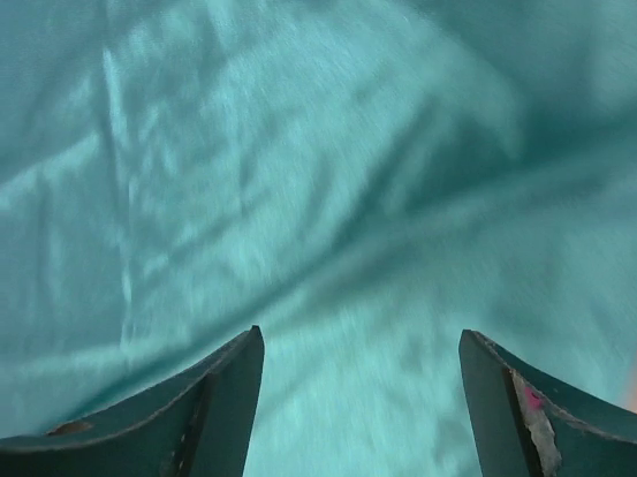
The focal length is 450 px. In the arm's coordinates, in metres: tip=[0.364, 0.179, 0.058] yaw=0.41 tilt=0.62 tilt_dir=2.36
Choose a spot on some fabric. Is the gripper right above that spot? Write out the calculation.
Fabric: at (366, 179)
Spot straight below the gripper: (391, 291)
Error right in the image ≈ -0.010 m
Error up in the image ≈ 0.048 m
Image right, in the arm's axes = (cos(yaw), sin(yaw)) = (cos(0.41), sin(0.41)) = (0.917, 0.399)
Image up, in the arm's axes = (-sin(yaw), cos(yaw)) = (-0.399, 0.917)
Move = error right · image right + error up · image up = -0.010 · (0.917, 0.399) + 0.048 · (-0.399, 0.917) = (-0.028, 0.040) m
New position = tip + move = (0.364, 0.179) + (-0.028, 0.040) = (0.336, 0.219) m
Length of the move = √((-0.028)² + 0.040²) = 0.049 m
Lined up (within 0.02 m)? 0.049 ≥ 0.02, so no
